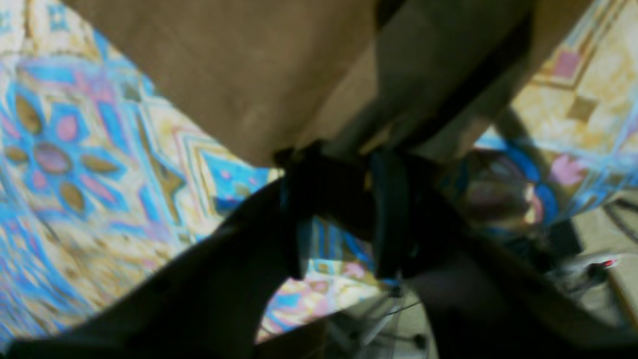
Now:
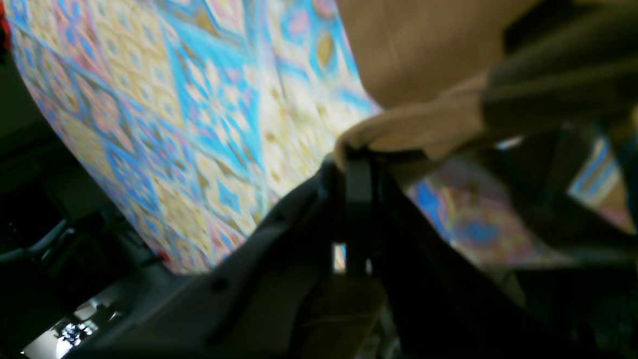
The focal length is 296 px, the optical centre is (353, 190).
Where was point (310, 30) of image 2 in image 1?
[51, 183]
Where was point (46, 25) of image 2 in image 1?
out of view
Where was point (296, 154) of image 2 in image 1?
[104, 282]
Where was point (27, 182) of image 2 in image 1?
out of view
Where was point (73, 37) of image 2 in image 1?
out of view
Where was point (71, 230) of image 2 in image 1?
out of view
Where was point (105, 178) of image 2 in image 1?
out of view
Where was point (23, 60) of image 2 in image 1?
out of view
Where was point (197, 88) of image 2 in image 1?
out of view
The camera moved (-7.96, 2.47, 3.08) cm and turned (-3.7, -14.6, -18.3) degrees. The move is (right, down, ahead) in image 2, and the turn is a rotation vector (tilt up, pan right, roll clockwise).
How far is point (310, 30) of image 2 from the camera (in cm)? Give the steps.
In image 1: (51, 183)
Lens distortion: small
Without the rotation = (51, 183) rotated by (3.7, 14.6, 18.3) degrees = (188, 99)
Parallax in x = 188 - 310 = -122 px
Pixels from centre = 188 - 353 = -165 px
Depth = (focal length · move right - pixels from centre · move ahead) / parallax = (296 · (-7.96) - (-165) · 3.08) / (-122) = (-2356.16 - (-508.2)) / (-122) = -1847.96 / (-122) = 15.1 cm
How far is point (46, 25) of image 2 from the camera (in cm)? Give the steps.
In image 1: out of view, so can't triangulate
Estimated depth ≈ 28.8 cm
